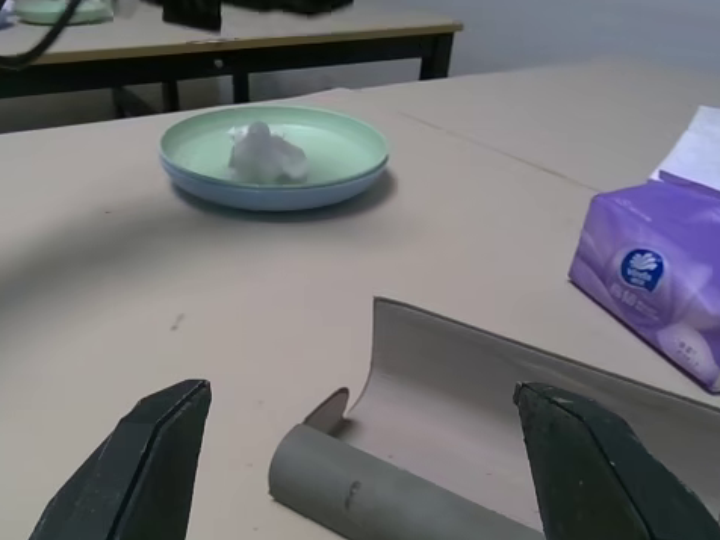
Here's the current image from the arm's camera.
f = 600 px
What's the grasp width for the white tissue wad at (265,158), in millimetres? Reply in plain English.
The physical width of the white tissue wad at (265,158) comes out to 55 mm.

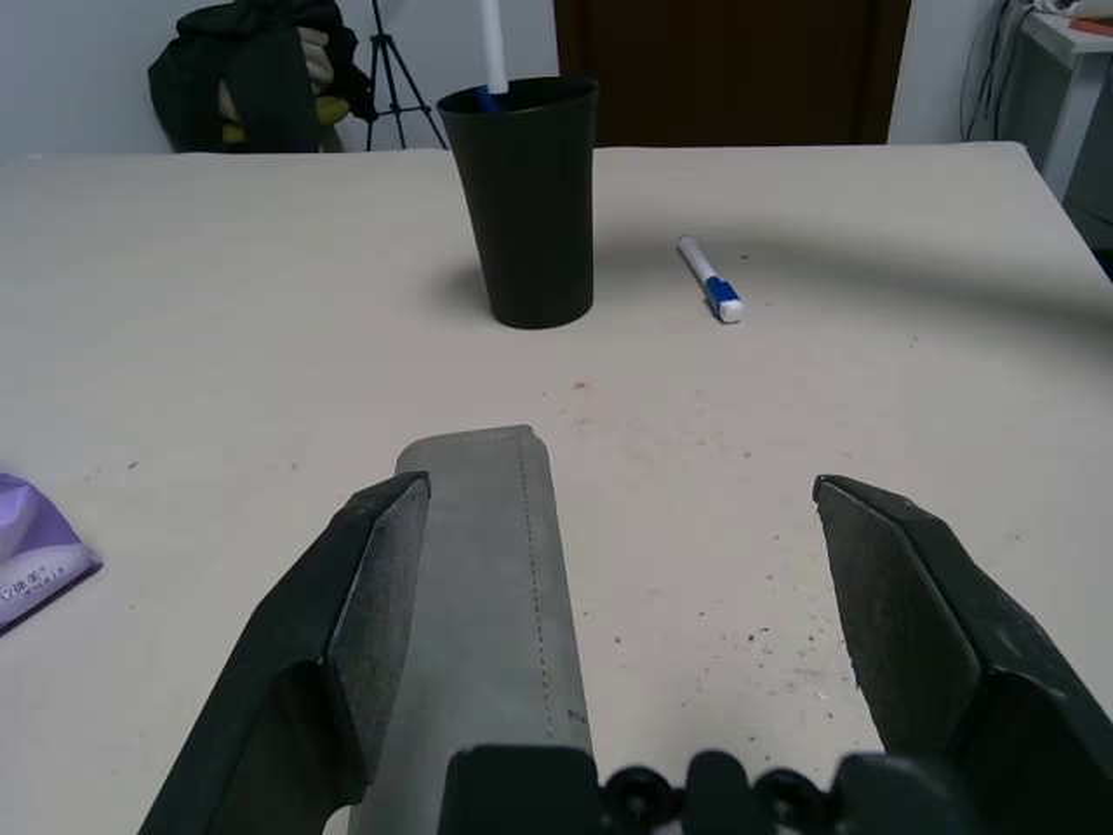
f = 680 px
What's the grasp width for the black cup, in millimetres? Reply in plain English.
The physical width of the black cup comes out to 64 mm.

